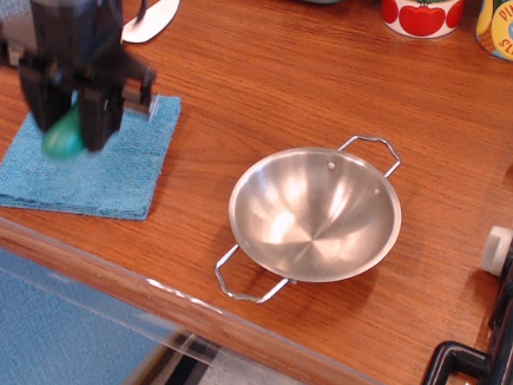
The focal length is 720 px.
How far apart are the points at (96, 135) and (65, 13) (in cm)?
7.8
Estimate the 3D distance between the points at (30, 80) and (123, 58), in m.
0.057
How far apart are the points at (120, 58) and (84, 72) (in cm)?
3.0
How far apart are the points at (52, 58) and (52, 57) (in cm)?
0.1
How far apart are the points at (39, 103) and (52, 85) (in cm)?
1.3
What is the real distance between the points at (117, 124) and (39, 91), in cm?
5.1
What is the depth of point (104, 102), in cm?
39.6
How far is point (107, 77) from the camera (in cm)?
39.8
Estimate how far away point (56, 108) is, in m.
0.432
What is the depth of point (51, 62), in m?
0.390
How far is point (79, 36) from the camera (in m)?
0.375
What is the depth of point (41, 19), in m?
0.376
